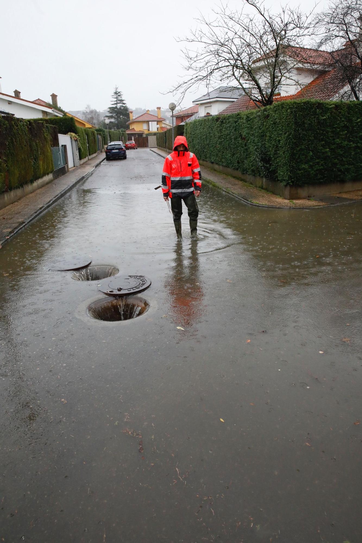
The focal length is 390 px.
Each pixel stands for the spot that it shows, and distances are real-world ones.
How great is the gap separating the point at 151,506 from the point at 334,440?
1.36 meters

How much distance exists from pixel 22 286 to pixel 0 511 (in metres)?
3.89

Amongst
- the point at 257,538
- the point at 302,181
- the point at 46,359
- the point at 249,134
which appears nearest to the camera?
the point at 257,538

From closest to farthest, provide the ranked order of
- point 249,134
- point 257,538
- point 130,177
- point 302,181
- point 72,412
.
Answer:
point 257,538
point 72,412
point 302,181
point 249,134
point 130,177

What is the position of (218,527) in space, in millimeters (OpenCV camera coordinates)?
(208, 1432, 2156)

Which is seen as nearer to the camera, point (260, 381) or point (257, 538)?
point (257, 538)

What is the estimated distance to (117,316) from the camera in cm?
496

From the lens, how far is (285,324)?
441cm

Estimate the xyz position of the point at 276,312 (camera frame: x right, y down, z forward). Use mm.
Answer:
(1168, 503, 4715)

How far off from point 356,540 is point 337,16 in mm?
19479

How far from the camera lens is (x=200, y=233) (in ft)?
28.0

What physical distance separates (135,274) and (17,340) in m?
2.24

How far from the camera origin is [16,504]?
7.54 feet

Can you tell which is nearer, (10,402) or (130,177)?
(10,402)

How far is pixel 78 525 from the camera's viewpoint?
2.18m

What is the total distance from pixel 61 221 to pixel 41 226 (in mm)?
682

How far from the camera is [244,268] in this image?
6.30m

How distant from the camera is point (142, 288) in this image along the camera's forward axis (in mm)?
5395

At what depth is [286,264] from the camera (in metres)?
6.47

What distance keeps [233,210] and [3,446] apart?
9.34 m

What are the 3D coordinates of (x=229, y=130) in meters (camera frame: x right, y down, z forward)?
(2.16, -6.21, 17.02)

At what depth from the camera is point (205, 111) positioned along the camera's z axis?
43938mm
